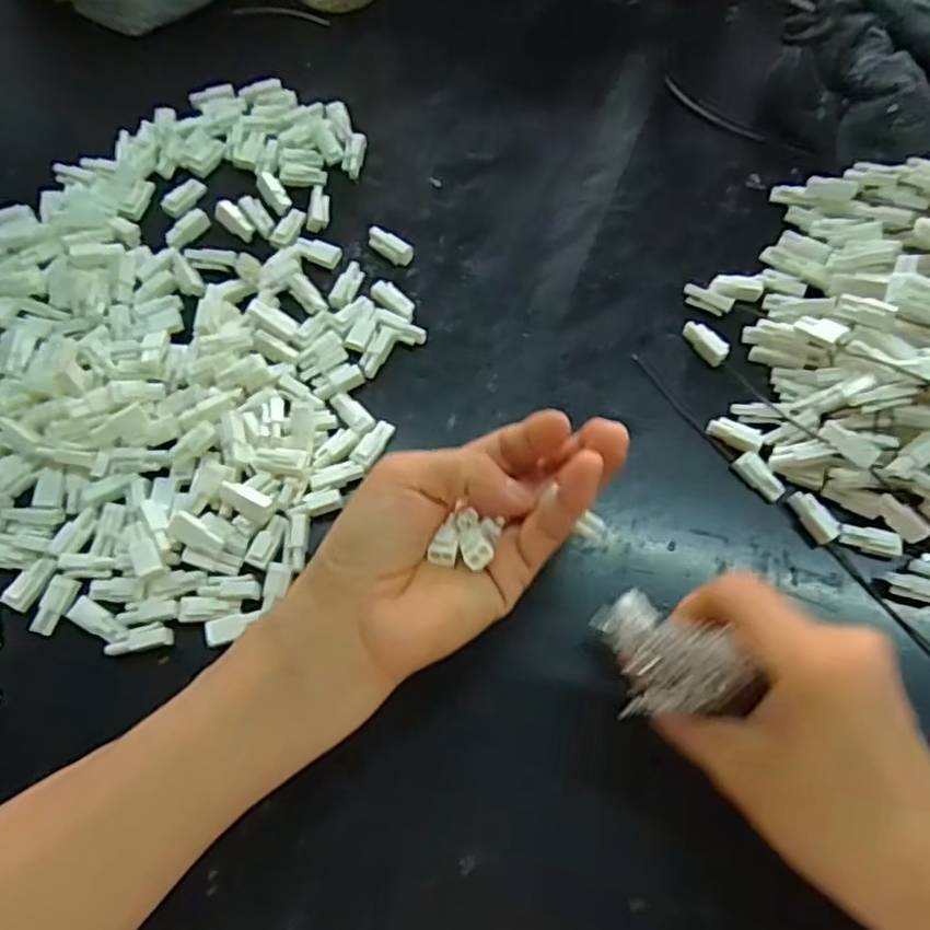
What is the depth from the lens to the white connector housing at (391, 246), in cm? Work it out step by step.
Edge pixels: (368, 231), (411, 260)
Actual size parallel to the image plane: about 2.8 cm
Size in pixels = sqrt((411 - 368)^2 + (260 - 231)^2) = 52 px
Focal length: about 700 px
Distance from the camera = focal length * actual size / size in pixels = 700 * 2.8 / 52 = 37.7 cm
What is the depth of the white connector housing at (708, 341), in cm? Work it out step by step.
Edge pixels: (684, 324), (726, 360)
Actual size parallel to the image plane: about 2.8 cm
Size in pixels = sqrt((726 - 684)^2 + (360 - 324)^2) = 55 px
Distance from the camera = focal length * actual size / size in pixels = 700 * 2.8 / 55 = 35.6 cm
